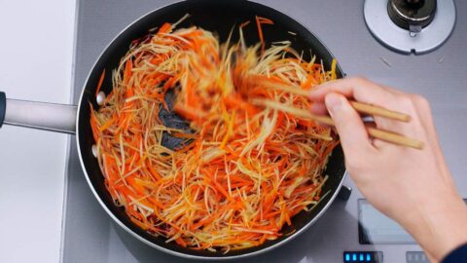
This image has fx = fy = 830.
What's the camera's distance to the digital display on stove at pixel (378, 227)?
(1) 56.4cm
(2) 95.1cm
(2) 95.1cm
